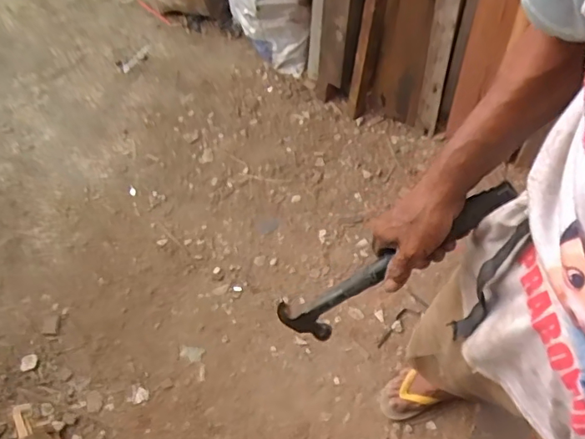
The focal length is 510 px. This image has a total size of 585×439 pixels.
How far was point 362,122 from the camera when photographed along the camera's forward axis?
1.544 m

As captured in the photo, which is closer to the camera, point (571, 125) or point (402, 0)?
point (571, 125)

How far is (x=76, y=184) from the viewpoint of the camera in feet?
5.048

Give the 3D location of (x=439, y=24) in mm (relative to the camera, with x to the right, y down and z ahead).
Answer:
(359, -476, 1236)

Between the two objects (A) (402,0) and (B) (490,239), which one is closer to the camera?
(B) (490,239)

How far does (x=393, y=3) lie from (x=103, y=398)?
1.243m

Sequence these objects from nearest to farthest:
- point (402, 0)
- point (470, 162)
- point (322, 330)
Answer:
point (470, 162)
point (322, 330)
point (402, 0)

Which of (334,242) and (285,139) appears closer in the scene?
(334,242)

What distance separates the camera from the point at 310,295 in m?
1.339

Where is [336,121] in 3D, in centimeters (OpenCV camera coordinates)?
(13.7, -30.2, 156.0)

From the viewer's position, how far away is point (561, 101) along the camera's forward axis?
447mm

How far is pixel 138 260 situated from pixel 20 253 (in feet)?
1.162

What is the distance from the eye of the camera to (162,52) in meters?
1.722

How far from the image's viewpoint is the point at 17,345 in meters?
1.358

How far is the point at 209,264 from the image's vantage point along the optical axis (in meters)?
1.416

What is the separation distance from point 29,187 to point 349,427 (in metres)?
1.155

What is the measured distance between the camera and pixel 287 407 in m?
1.250

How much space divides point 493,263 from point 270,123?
1206mm

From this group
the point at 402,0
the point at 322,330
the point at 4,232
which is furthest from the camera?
the point at 4,232

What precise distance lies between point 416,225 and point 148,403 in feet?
3.296

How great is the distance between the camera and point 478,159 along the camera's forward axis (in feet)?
1.603

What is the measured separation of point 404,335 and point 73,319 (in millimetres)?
876

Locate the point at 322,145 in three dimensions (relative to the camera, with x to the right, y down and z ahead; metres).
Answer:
(0.092, -0.226, 1.548)
